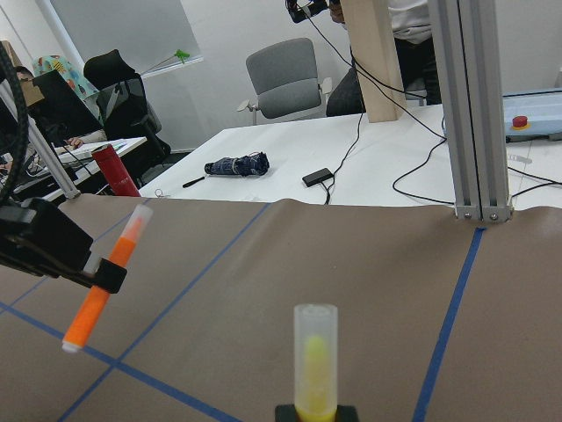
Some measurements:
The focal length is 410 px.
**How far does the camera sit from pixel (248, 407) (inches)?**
About 17.1 in.

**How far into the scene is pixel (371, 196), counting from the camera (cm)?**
About 91.3 cm.

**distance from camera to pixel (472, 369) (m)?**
About 0.388 m.

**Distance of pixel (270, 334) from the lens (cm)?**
About 51.3 cm.

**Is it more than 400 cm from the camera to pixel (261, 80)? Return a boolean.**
False

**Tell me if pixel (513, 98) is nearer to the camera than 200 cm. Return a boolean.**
True

